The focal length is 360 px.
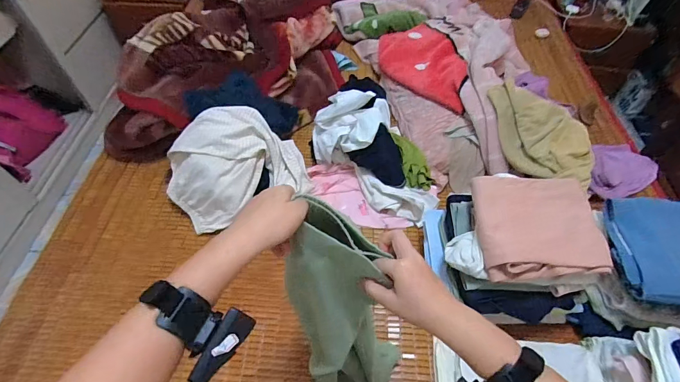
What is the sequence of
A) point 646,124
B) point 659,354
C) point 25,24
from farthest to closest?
1. point 646,124
2. point 25,24
3. point 659,354

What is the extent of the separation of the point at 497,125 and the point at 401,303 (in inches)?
31.33

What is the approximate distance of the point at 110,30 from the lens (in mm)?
1928

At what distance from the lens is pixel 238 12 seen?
131.1 cm

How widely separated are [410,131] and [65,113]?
1770 mm

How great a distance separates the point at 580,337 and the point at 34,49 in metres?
2.335

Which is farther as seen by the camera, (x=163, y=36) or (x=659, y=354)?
(x=163, y=36)

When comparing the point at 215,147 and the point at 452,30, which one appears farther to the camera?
the point at 452,30

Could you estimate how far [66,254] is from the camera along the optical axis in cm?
94.9

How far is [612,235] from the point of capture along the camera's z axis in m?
0.827

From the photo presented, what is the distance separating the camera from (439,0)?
5.388 ft

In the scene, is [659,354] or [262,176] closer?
[659,354]

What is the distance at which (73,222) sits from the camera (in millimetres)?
1017

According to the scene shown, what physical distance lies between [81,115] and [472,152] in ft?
6.417

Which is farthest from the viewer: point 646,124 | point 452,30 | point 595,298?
point 646,124

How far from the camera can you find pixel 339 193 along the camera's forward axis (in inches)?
43.32

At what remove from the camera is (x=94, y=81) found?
1917mm

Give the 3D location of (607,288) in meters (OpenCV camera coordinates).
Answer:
(0.623, 0.226, 0.838)

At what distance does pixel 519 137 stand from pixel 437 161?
0.244 metres

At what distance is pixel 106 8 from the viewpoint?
187.4 cm

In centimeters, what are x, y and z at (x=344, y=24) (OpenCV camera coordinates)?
(1.8, -74.0, 159.5)

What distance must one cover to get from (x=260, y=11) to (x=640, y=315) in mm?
1465

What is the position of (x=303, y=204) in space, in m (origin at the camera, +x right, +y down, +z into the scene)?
(-0.041, 0.016, 0.410)
